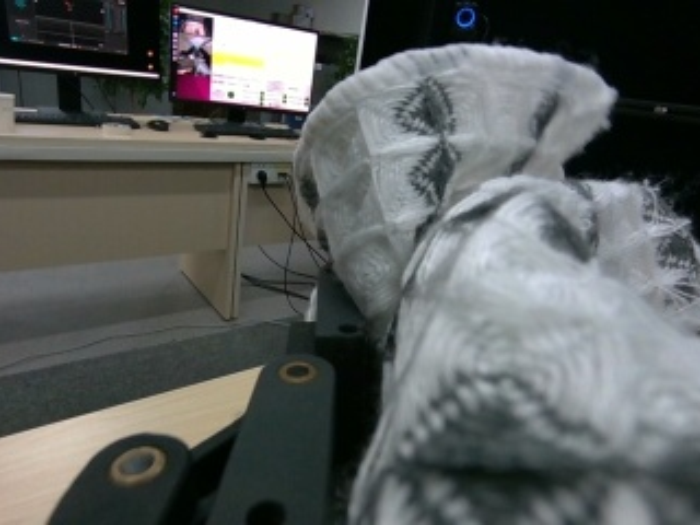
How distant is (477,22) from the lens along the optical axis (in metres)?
1.38

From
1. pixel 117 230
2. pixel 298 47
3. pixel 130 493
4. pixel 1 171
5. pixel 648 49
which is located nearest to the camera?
pixel 130 493

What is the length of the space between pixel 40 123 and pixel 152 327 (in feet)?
2.64

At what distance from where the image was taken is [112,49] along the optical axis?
165.2 centimetres

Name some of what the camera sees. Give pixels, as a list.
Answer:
- cloth (530, 329)

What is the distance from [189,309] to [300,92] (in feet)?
3.44

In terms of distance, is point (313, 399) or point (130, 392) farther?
point (130, 392)

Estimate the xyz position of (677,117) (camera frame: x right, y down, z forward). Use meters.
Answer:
(0.739, -0.329, 1.083)

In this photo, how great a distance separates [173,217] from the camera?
64.42 inches

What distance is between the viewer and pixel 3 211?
1.30 meters

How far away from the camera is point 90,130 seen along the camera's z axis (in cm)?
148.1

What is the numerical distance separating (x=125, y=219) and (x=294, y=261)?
2.773 feet

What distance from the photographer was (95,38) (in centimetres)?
160.9

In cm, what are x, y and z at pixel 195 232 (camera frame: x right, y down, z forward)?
(-56.5, -10.8, 171.4)

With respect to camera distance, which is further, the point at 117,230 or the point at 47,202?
the point at 117,230

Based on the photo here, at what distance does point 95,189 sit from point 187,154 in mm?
304

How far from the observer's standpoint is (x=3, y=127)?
4.323 ft

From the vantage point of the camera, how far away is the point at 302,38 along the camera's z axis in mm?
1947
